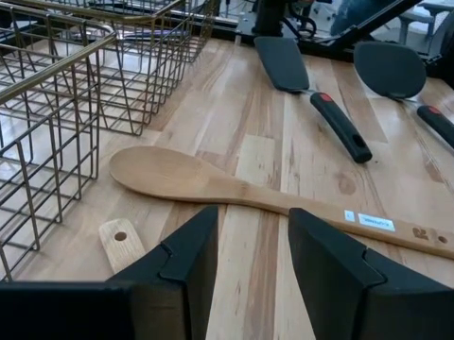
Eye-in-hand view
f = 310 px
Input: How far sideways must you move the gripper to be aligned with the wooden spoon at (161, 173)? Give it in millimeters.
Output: 72 millimeters left
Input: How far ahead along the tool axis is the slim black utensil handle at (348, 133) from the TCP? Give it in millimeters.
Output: approximately 256 millimeters
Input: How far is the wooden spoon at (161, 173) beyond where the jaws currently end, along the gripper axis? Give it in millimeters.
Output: approximately 172 millimeters
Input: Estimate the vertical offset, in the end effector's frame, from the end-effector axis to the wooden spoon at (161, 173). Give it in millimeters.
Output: 41 millimeters down
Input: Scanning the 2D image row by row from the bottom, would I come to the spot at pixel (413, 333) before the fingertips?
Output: yes
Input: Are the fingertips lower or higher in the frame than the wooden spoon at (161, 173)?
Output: lower
